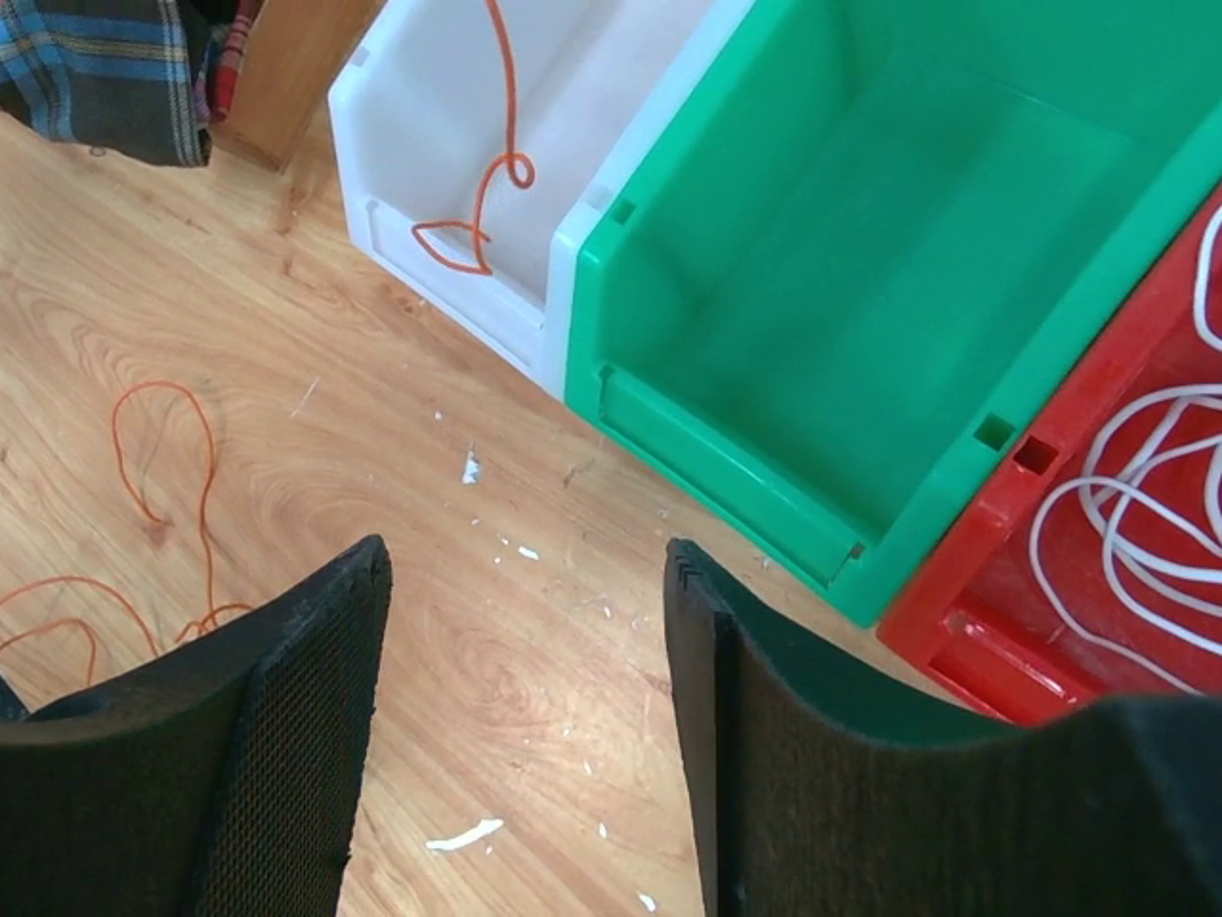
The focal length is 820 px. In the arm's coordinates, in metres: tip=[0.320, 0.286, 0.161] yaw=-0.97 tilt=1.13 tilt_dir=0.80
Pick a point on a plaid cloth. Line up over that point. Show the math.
Plaid cloth: pixel (111, 71)
Where the gripper would land: (712, 597)
Gap right in the image: about -0.203 m
Gap up in the image: about 0.199 m
Image right, in the arm's axes = (cos(yaw), sin(yaw)) = (cos(-0.97), sin(-0.97)) = (0.565, -0.825)
Image up, in the arm's axes = (-sin(yaw), cos(yaw)) = (0.825, 0.565)
Move = gap right * image right + gap up * image up = -0.203 * (0.565, -0.825) + 0.199 * (0.825, 0.565) = (0.049, 0.280) m
Goal = tip + move = (0.320, 0.286) + (0.049, 0.280) = (0.369, 0.566) m
Distance to move = sqrt(0.049^2 + 0.280^2) = 0.284 m
Lined up to begin with (within 0.02 m)? 0.284 >= 0.02, so no
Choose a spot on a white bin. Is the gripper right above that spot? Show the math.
White bin: pixel (419, 90)
Where the gripper would land: (712, 597)
Gap right in the image: about -0.087 m
Gap up in the image: about 0.181 m
Image right, in the arm's axes = (cos(yaw), sin(yaw)) = (cos(-0.97), sin(-0.97)) = (0.565, -0.825)
Image up, in the arm's axes = (-sin(yaw), cos(yaw)) = (0.825, 0.565)
Move = gap right * image right + gap up * image up = -0.087 * (0.565, -0.825) + 0.181 * (0.825, 0.565) = (0.100, 0.174) m
Goal = tip + move = (0.320, 0.286) + (0.100, 0.174) = (0.420, 0.460) m
Distance to move = sqrt(0.100^2 + 0.174^2) = 0.201 m
Lined up (within 0.02 m)? 0.201 >= 0.02, so no
